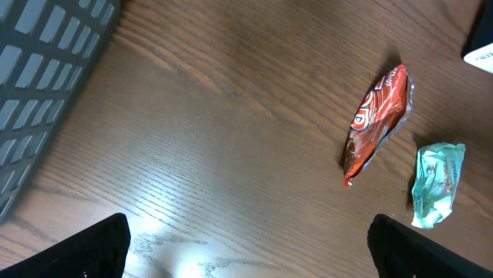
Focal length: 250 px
what sideways move puts the gripper in line with the mint-green pouch @ [441, 157] in cm? Right by 24.2 centimetres
Q: how far are the fingertips from the orange-red snack wrapper @ [384, 111] in cm? About 28.7 centimetres
What's the along-axis gap between the gripper tips and the mint-green pouch @ [441, 157] in cm? About 20.0 centimetres
